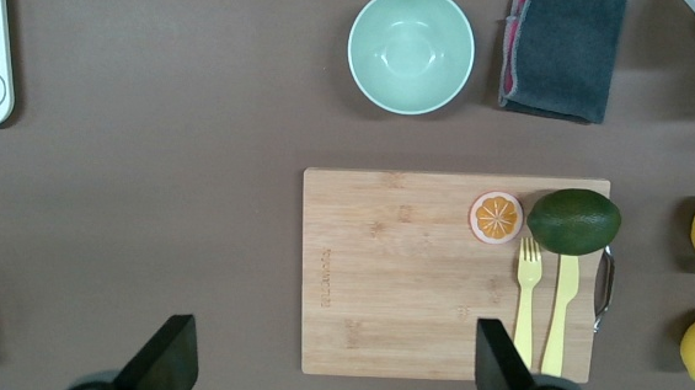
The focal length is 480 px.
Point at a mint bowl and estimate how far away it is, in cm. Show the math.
Position in the image: (411, 47)
Edges: (348, 49), (474, 49)
Apparent span = 474 − 348 = 126 px
Physical span ≈ 12.0 cm
Distance from the camera = focal length × physical span / apparent span = 480 × 12.0 / 126 = 45.7 cm
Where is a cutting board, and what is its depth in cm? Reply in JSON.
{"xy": [400, 278], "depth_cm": 52.6}
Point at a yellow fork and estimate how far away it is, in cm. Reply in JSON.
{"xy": [529, 271], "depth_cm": 51.4}
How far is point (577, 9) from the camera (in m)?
0.480
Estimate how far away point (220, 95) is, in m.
0.515
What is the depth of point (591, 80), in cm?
48.6
